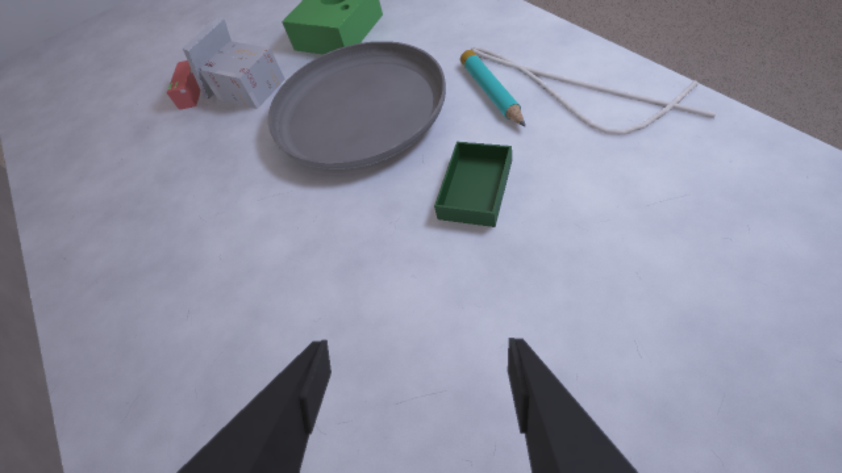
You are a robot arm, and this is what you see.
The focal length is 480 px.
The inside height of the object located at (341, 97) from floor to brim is 2.0 centimetres.
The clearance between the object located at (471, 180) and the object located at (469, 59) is 3.8 centimetres.
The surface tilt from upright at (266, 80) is 0°.
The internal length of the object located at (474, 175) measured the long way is 7.5 centimetres.
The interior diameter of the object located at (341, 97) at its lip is 19.0 centimetres.
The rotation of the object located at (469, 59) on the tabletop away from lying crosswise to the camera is 68°.
